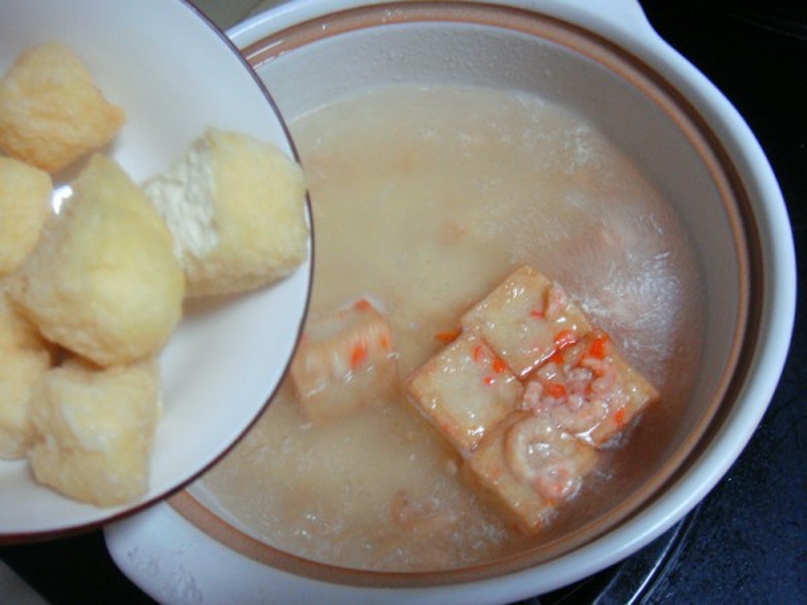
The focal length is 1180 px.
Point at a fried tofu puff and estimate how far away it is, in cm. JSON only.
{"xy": [104, 273], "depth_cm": 23.3}
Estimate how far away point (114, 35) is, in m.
0.27
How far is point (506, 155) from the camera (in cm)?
34.1
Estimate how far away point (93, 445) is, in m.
0.23
